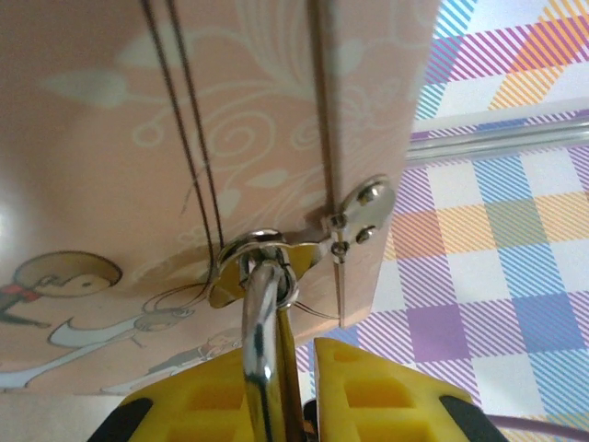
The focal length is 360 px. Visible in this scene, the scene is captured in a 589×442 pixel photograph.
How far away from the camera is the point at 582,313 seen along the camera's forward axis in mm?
583

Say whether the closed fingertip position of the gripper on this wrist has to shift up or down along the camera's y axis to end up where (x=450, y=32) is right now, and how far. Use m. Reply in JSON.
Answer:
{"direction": "up", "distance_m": 0.281}

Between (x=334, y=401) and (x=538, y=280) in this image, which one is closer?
(x=334, y=401)

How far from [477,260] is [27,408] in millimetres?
658

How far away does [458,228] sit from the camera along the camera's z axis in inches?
25.98

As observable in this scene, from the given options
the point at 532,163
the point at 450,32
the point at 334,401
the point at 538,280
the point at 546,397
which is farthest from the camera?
the point at 532,163

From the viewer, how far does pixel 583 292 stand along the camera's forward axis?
23.40 inches

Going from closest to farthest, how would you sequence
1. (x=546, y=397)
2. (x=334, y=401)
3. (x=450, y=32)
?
(x=334, y=401) → (x=450, y=32) → (x=546, y=397)

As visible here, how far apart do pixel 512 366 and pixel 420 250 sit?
230 mm

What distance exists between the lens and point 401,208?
688mm

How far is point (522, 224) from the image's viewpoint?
2.126ft

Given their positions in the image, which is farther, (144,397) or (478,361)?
(478,361)

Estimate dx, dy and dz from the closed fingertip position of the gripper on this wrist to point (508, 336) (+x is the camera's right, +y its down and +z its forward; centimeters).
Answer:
(35.8, 15.2, 49.3)

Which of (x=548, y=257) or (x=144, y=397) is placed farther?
(x=548, y=257)

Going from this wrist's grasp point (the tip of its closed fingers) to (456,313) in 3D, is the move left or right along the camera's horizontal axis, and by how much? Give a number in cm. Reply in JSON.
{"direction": "right", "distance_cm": 28.2}

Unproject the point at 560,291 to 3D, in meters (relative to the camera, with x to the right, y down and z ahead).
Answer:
(0.456, 0.116, 0.599)

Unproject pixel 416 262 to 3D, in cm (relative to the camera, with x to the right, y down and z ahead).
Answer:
(22.9, 7.3, 64.9)

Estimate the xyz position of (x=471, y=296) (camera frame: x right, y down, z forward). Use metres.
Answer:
(0.313, 0.128, 0.616)

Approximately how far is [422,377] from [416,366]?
23.18 inches

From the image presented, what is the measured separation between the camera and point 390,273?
0.649m

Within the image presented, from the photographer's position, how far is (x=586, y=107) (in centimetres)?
64.8

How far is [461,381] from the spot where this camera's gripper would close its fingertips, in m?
0.595

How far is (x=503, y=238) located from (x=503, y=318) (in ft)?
0.461

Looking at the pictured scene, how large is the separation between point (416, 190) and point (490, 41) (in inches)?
11.09

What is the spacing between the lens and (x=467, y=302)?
614 millimetres

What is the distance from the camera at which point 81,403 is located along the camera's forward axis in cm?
17.8
